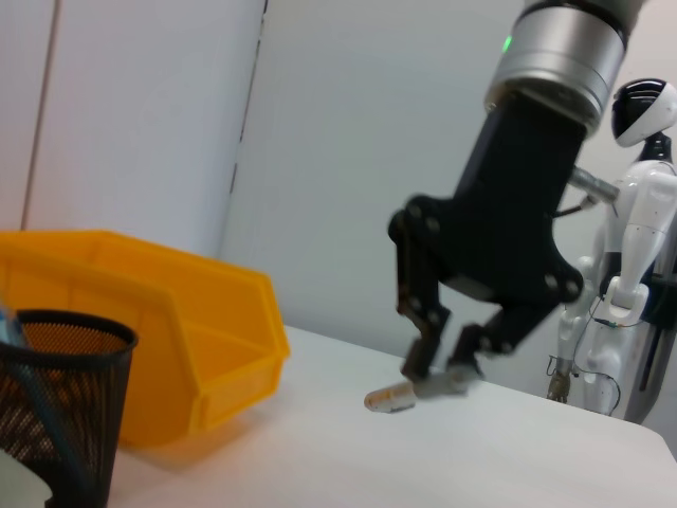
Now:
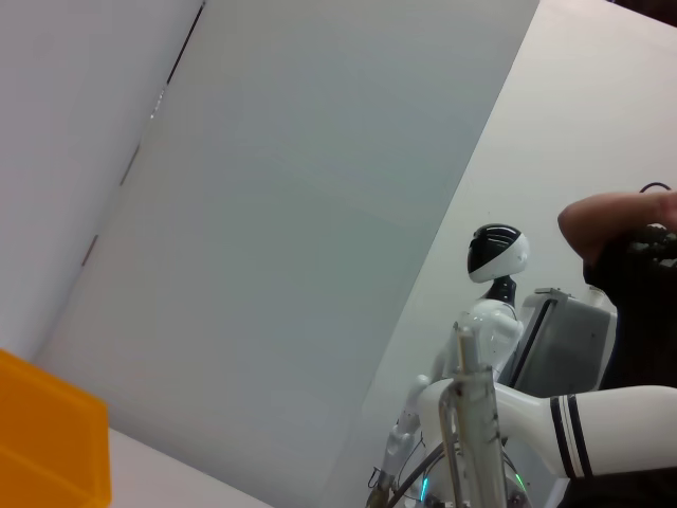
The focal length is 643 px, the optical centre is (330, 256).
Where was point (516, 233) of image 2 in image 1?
[661, 84]
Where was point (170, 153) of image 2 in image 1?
[281, 73]
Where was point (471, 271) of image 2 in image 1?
[617, 136]
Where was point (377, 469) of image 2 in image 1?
[553, 357]
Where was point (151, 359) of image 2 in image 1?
[305, 261]
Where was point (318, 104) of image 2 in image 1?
out of view
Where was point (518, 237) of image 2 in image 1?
[664, 88]
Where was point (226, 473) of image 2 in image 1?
[392, 348]
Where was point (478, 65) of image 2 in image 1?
out of view
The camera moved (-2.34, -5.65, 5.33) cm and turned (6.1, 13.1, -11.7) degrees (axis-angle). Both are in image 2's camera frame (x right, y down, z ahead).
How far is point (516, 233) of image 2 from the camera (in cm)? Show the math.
Same point in image 1: (661, 84)
Lens distortion: small
Without the rotation = (661, 84) rotated by (-6.1, -13.1, 11.7) degrees = (507, 216)
Shift in y = 216 - 233 = -17 px
Pixels from centre = 216 - 256 = -40 px
Depth = (focal length * move down - pixels from centre * move ahead) / shift = (643 * (-5.65) - (-40) * 5.33) / (-17) = (-3632.95 - (-213.2)) / (-17) = -3419.75 / (-17) = 201.2 cm
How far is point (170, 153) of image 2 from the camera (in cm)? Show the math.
Same point in image 1: (281, 73)
Lens distortion: small
Without the rotation = (281, 73) rotated by (-6.1, -13.1, 11.7) degrees = (165, 118)
Shift in y = 118 - 153 = -35 px
Pixels from centre = 118 - 256 = -138 px
Depth = (focal length * move down - pixels from centre * move ahead) / shift = (643 * (-5.65) - (-138) * 5.33) / (-35) = (-3632.95 - (-735.54)) / (-35) = -2897.41 / (-35) = 82.8 cm
